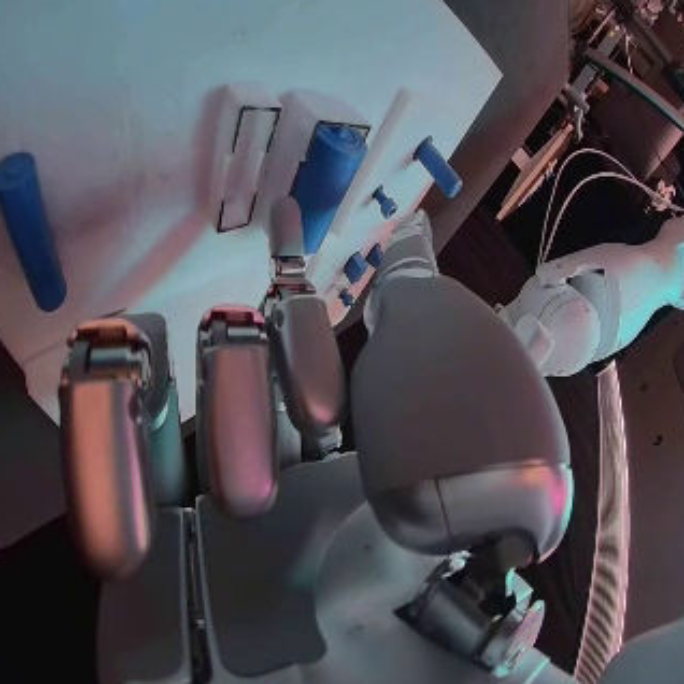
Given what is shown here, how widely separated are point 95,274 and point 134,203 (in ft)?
0.111

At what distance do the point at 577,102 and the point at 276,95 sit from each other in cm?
136.6

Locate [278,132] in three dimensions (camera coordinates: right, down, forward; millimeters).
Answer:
(-27, -70, 107)

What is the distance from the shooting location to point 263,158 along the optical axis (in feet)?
0.353

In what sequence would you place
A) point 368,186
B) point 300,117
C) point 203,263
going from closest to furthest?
point 300,117 → point 203,263 → point 368,186

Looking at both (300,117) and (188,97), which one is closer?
(188,97)

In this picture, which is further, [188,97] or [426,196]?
[426,196]

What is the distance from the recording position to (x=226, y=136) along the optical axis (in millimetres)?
92

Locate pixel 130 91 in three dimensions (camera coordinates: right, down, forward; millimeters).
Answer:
(-66, -59, 60)

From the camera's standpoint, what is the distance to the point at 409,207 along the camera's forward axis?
302mm

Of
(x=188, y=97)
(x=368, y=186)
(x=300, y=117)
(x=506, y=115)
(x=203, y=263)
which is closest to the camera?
(x=188, y=97)

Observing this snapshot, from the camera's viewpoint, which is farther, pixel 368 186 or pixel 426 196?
pixel 426 196

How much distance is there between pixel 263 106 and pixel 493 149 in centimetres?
44.8

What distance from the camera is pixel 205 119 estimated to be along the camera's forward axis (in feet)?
0.284

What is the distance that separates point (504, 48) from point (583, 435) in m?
2.518

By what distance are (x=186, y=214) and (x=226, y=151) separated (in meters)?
0.034

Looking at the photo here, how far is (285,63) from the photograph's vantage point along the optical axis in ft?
0.294

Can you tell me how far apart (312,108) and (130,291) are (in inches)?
4.42

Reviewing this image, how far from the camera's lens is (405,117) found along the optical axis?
0.162m

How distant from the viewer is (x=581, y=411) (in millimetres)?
1889

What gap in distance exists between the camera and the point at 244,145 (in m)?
0.096

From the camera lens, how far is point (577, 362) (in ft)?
0.879

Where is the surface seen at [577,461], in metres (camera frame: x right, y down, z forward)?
(1.657, 0.744, 1.625)
